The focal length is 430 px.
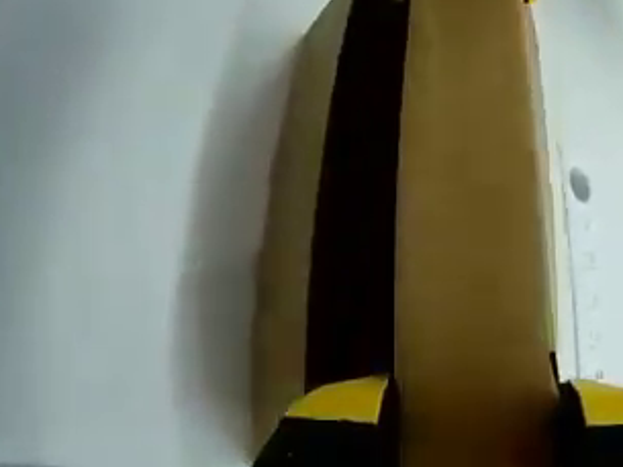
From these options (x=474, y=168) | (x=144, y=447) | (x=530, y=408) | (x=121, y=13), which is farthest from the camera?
(x=121, y=13)

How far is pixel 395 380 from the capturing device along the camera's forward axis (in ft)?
0.36

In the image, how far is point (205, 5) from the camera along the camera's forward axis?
0.27m

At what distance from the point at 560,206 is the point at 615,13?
0.52 metres

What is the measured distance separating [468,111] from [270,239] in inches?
5.98

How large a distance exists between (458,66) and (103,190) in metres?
0.20

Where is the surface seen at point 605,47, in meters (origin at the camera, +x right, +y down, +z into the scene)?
(0.437, -0.291, 0.506)

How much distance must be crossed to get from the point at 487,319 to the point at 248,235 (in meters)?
0.18

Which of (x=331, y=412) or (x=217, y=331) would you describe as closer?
(x=331, y=412)

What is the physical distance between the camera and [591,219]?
39.5cm

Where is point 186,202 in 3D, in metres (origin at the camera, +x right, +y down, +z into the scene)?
(-0.074, -0.016, 0.247)

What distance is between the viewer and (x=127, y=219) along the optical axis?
0.23 metres

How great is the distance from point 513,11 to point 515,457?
0.476ft

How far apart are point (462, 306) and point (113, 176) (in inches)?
8.15

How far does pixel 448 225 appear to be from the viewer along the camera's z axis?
0.11 metres

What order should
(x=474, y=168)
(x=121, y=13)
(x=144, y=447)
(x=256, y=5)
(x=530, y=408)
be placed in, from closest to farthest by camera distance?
1. (x=530, y=408)
2. (x=474, y=168)
3. (x=144, y=447)
4. (x=121, y=13)
5. (x=256, y=5)

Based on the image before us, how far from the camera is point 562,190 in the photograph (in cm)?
38.2

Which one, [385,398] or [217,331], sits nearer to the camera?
[385,398]

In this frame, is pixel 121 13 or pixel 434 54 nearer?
pixel 434 54

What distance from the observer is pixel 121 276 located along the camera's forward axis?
0.738ft

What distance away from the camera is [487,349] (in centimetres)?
9.9

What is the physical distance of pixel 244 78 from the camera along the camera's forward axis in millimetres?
274

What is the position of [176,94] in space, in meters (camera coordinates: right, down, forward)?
(-0.090, -0.082, 0.255)
